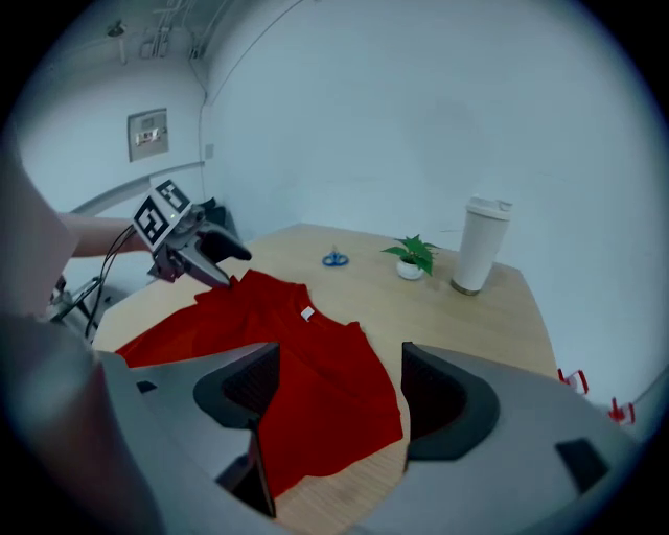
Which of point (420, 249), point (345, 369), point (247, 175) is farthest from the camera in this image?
point (247, 175)

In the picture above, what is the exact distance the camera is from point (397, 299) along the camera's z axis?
28.7 centimetres

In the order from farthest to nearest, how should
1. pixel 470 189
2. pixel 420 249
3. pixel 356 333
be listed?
1. pixel 470 189
2. pixel 420 249
3. pixel 356 333

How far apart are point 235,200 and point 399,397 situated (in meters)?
1.720

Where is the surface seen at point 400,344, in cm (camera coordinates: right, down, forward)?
(9.3, 11.1, 20.5)

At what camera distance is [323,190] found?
0.676 metres

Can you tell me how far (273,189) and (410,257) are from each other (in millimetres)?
919

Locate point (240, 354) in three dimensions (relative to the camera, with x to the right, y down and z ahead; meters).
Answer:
(-0.047, 0.043, 0.065)

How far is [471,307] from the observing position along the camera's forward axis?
0.798ft

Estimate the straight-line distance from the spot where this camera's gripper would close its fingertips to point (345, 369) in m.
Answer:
0.091

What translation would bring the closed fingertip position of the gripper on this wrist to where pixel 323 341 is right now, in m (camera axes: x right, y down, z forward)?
(-0.010, 0.049, 0.100)

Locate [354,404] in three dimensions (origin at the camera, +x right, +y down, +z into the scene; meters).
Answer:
(0.019, 0.136, 0.126)

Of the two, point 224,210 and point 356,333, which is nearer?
point 356,333

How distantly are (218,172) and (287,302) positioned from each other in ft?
6.198

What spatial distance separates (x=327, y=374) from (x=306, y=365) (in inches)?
1.15

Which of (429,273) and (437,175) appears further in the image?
(437,175)

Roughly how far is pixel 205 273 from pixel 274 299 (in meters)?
0.133

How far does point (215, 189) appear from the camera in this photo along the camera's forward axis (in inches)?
56.05

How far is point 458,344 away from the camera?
0.615ft

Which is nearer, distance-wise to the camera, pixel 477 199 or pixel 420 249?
pixel 477 199

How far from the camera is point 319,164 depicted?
0.623 metres

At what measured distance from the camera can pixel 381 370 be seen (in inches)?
6.40

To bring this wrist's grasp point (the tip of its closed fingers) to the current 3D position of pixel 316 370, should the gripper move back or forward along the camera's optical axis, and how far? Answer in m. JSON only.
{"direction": "forward", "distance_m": 0.063}

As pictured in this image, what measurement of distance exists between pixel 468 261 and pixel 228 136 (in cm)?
174.3

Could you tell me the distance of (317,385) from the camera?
0.498 feet

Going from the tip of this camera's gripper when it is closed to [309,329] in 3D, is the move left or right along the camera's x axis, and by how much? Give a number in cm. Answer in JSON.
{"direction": "left", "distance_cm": 3.2}

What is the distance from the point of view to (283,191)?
84.1 centimetres
